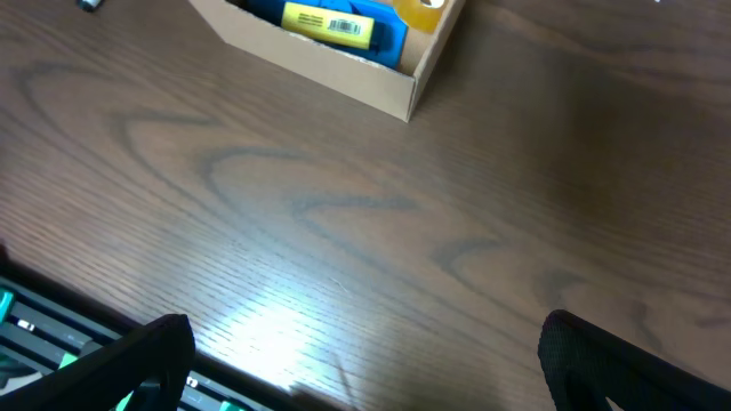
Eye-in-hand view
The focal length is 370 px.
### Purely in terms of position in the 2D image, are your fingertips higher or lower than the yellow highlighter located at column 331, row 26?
Lower

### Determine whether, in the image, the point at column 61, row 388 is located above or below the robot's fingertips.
Below

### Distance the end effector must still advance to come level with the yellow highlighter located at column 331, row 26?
26.5 cm

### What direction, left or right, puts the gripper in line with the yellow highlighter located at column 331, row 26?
Left

